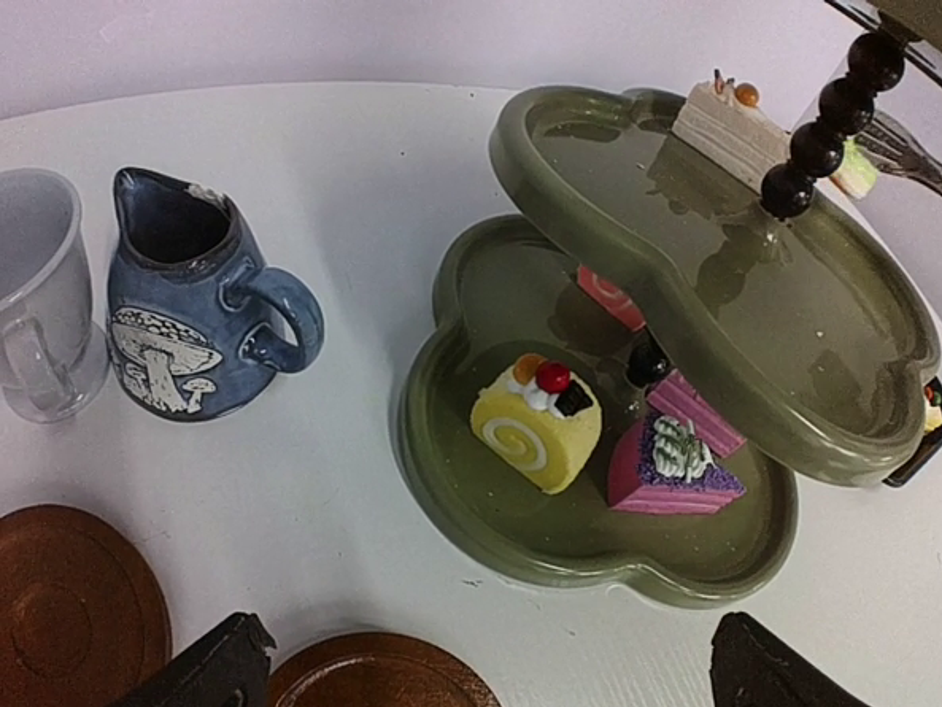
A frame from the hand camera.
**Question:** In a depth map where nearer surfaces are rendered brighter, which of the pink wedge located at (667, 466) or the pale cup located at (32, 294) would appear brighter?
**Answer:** the pale cup

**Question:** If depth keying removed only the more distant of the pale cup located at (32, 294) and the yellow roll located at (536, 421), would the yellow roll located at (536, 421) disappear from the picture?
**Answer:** yes

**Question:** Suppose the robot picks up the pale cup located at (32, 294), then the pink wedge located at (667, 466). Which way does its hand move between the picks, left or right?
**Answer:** right

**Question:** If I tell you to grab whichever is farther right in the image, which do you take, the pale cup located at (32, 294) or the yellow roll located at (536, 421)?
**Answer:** the yellow roll

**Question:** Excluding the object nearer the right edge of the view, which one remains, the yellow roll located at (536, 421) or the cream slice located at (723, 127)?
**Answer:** the yellow roll

